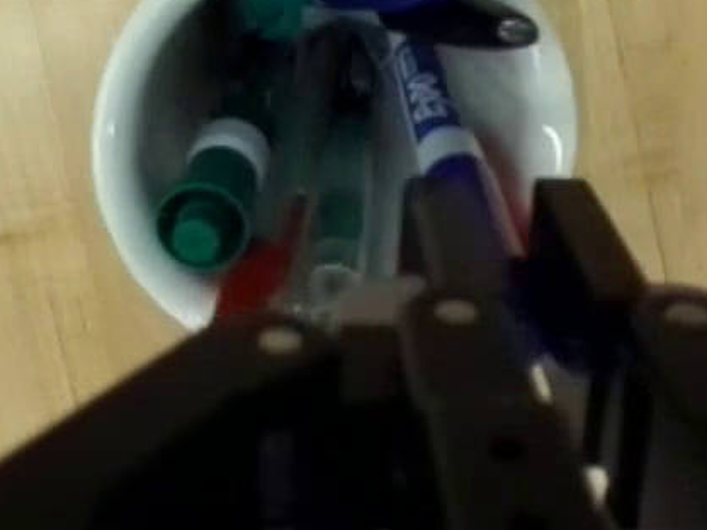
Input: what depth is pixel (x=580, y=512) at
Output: I'd estimate 3.8 inches.
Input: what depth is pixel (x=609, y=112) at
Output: I'd estimate 14.9 inches.
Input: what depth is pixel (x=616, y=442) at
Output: I'd estimate 5.5 inches.
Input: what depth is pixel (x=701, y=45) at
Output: I'd estimate 14.7 inches.
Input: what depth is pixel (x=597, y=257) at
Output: I'd estimate 5.9 inches.
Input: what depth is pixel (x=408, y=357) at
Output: I'd estimate 4.9 inches.
